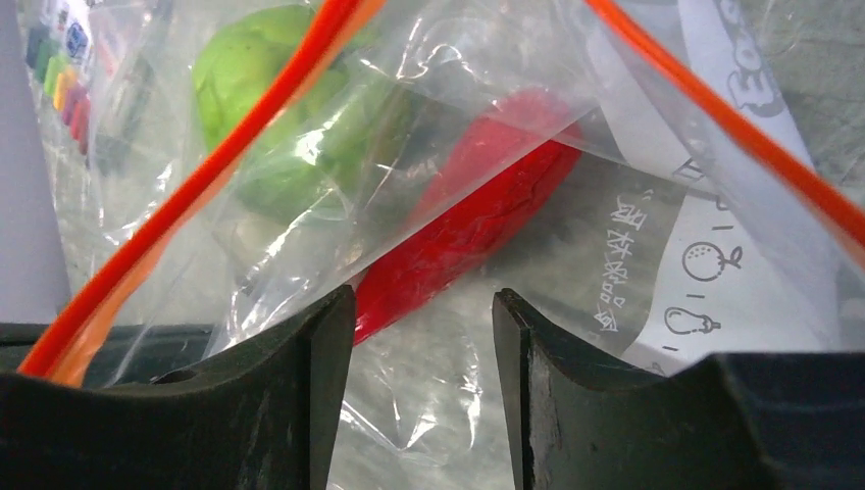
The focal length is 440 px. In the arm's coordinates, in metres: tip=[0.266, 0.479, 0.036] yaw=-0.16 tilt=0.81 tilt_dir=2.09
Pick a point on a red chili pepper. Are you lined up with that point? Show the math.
Red chili pepper: pixel (452, 245)
Going straight down, the gripper lands at: (438, 290)
Error right in the image ≈ 0.007 m
Error up in the image ≈ 0.018 m
Image right, in the arm's axes = (cos(yaw), sin(yaw)) = (cos(-0.16), sin(-0.16)) = (0.987, -0.159)
Image up, in the arm's axes = (-sin(yaw), cos(yaw)) = (0.159, 0.987)
Move = error right · image right + error up · image up = 0.007 · (0.987, -0.159) + 0.018 · (0.159, 0.987) = (0.010, 0.017) m
Target = tip + move = (0.266, 0.479) + (0.010, 0.017) = (0.276, 0.496) m
Length of the move = √(0.010² + 0.017²) = 0.01972 m
Lined up (within 0.02 m)? 0.01972 < 0.02, so yes
